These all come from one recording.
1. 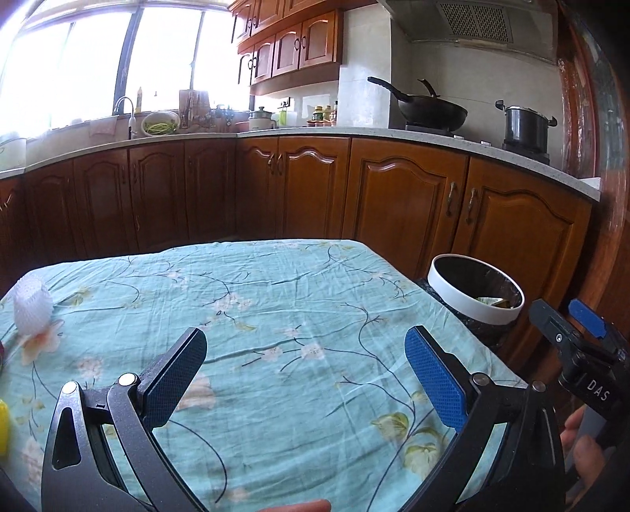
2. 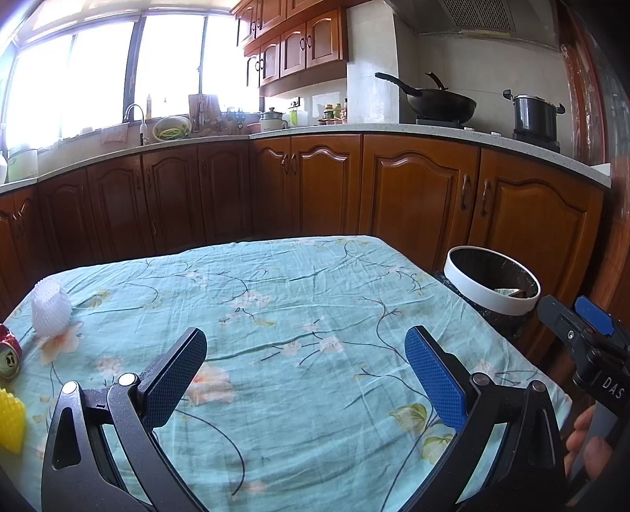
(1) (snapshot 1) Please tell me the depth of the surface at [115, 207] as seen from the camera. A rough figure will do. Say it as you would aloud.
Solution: One hundred three centimetres
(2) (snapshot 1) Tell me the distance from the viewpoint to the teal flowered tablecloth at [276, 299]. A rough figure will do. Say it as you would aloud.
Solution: Thirty-two centimetres
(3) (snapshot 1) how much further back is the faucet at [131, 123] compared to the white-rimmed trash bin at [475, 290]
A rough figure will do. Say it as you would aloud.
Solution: Seventy-four centimetres
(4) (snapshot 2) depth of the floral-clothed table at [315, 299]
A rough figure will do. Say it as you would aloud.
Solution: Thirty-two centimetres
